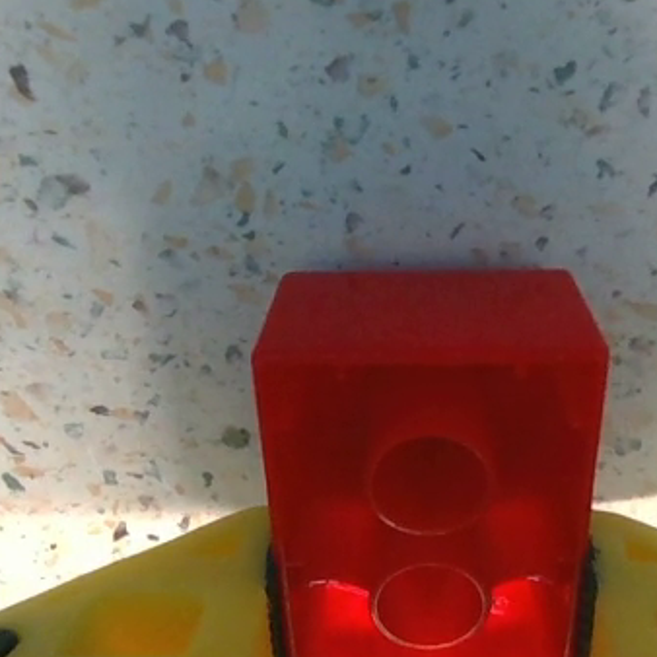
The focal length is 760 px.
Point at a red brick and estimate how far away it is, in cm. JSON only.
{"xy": [430, 473], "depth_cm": 7.2}
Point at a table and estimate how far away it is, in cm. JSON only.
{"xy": [383, 6], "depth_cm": 7.6}
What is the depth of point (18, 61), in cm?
7.8
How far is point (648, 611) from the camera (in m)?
0.068
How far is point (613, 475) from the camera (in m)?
0.099
